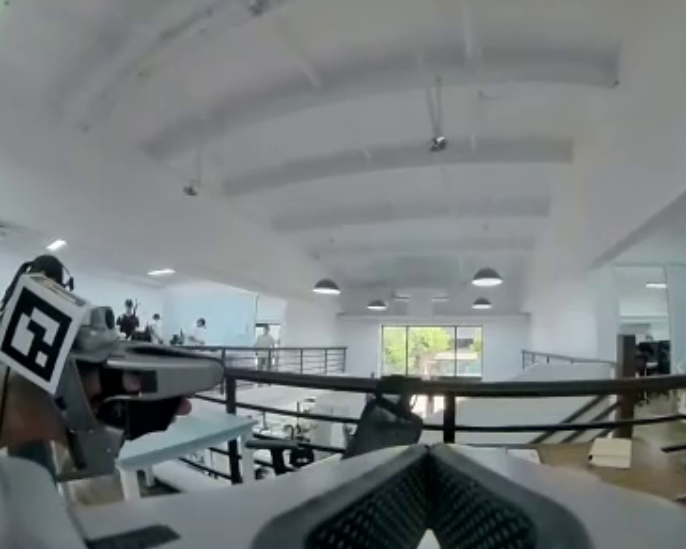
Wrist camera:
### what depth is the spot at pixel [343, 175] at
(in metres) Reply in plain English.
From where the picture was taken, the spot at pixel [343, 175] is about 4.22 metres away.

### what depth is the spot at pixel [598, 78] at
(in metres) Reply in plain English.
From where the picture was taken, the spot at pixel [598, 78] is about 1.62 metres away.

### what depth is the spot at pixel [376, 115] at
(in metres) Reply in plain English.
From where the picture was taken, the spot at pixel [376, 115] is about 3.14 metres away.

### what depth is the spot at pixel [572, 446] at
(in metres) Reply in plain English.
From where the picture was taken, the spot at pixel [572, 446] is about 0.83 metres away.

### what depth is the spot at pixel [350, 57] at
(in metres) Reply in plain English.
From where the picture was taken, the spot at pixel [350, 57] is about 2.40 metres away.

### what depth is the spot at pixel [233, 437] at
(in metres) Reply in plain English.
From where the picture was taken, the spot at pixel [233, 437] is about 1.38 metres away.

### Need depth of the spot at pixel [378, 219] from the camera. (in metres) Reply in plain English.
In camera coordinates, the spot at pixel [378, 219] has a depth of 5.26 metres.

